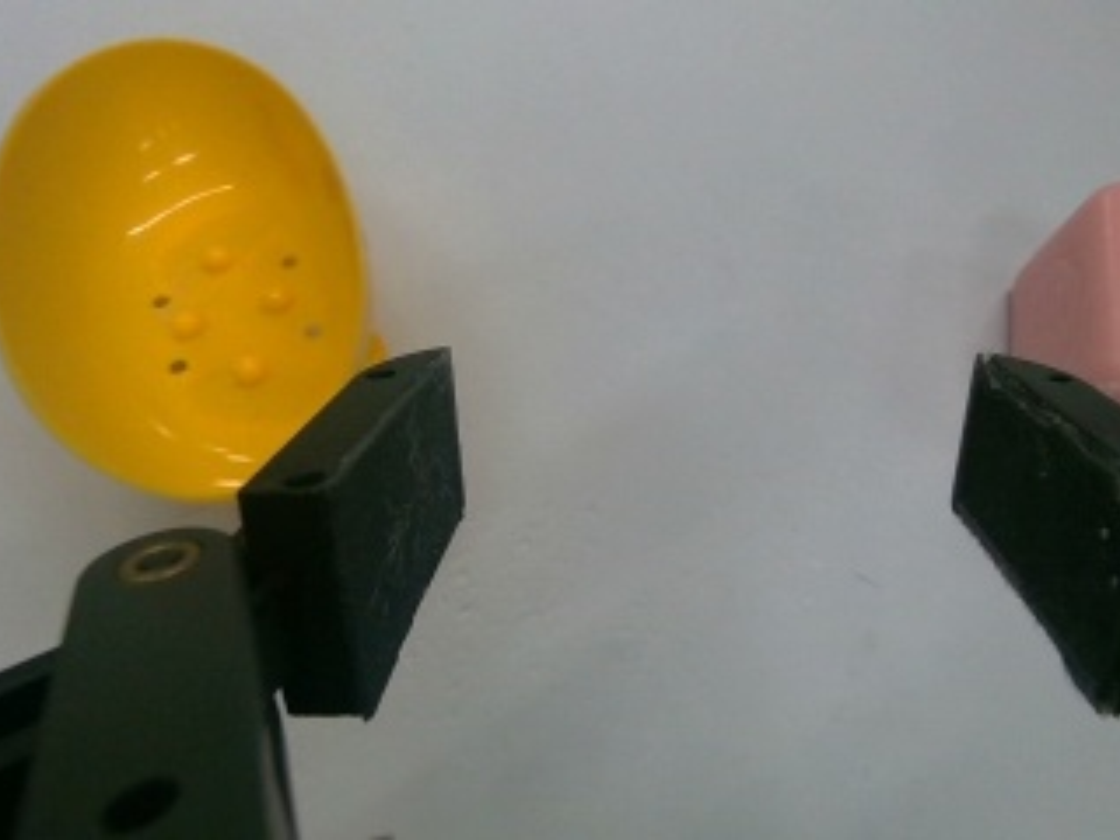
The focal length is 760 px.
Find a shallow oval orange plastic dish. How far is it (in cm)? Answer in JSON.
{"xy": [173, 281], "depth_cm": 19.1}
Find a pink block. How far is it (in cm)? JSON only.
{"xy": [1107, 302], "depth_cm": 20.2}
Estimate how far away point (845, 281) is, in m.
0.256
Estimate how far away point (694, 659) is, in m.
0.191
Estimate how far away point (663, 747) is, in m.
0.181
